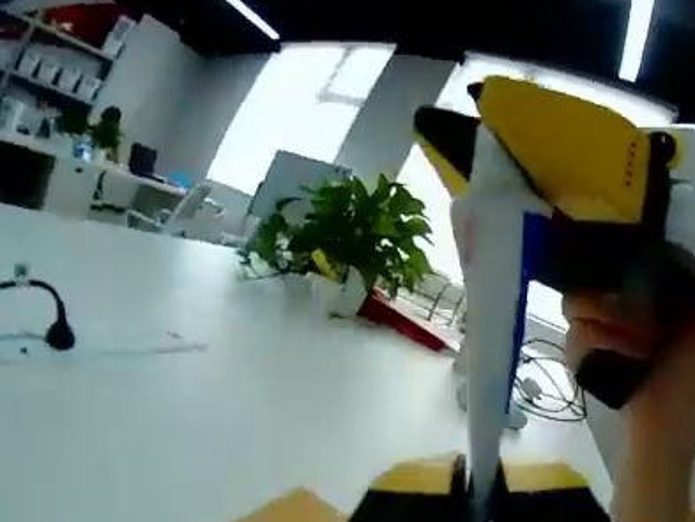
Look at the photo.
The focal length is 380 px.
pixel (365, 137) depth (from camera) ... 2.94 meters
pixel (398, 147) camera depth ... 2.76 meters
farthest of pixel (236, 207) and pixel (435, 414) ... Pixel (236, 207)
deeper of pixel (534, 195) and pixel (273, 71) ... Pixel (273, 71)
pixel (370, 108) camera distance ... 2.97 meters
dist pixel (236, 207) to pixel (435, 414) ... 3.47 meters
